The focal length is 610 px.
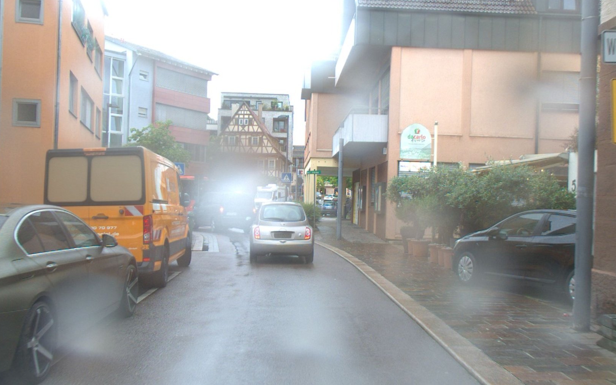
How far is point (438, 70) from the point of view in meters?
23.7

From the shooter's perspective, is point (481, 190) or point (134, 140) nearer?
point (481, 190)

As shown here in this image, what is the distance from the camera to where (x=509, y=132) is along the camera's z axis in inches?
936

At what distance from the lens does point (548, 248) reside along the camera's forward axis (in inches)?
247

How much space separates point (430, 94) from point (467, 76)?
1.58 meters

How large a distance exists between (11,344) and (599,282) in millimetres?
6564

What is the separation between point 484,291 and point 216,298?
179 inches

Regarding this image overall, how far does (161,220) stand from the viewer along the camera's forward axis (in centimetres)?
1036

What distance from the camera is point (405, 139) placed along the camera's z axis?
20.2 meters

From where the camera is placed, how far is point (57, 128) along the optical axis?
59.0 ft

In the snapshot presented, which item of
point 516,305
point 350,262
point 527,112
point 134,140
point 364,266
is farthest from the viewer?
point 134,140

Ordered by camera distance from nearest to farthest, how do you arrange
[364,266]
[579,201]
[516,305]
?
[579,201] < [516,305] < [364,266]

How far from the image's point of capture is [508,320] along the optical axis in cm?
755

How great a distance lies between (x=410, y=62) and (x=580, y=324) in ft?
58.2

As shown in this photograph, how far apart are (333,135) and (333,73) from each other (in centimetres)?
310

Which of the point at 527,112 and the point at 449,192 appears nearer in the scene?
the point at 449,192

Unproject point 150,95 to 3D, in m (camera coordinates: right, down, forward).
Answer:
(-13.63, -7.97, 53.11)

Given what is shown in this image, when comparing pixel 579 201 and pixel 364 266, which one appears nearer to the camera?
pixel 579 201

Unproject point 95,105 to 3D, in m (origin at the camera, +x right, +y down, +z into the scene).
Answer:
(-9.79, -3.81, 28.27)

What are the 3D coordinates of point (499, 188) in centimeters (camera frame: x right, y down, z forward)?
(407, -9, 1306)

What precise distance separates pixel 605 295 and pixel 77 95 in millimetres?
20037

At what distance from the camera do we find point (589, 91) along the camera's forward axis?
7659 millimetres

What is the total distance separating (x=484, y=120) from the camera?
23.8m
